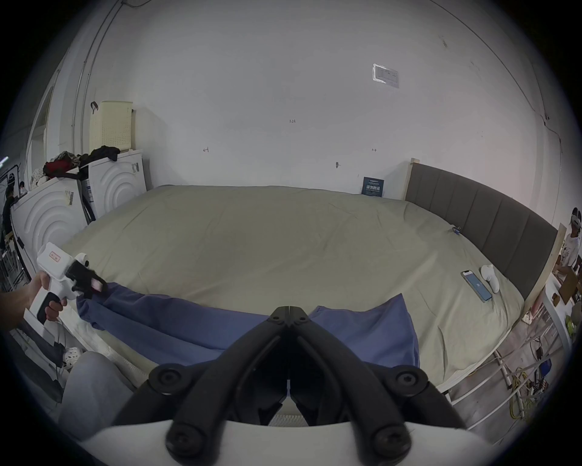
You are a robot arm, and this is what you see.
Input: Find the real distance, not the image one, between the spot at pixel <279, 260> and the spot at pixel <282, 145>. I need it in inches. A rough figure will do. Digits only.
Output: 37
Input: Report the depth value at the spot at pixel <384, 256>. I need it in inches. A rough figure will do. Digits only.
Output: 18
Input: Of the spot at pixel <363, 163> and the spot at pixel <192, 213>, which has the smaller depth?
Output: spot at pixel <192, 213>
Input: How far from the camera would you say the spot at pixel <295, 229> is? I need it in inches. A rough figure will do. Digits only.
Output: 23
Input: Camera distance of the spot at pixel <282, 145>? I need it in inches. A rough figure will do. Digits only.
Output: 43
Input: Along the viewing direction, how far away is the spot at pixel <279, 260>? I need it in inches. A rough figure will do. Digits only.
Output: 17
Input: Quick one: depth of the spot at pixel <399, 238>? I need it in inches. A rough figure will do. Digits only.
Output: 22
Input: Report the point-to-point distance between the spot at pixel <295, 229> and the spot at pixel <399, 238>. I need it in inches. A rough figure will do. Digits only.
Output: 15
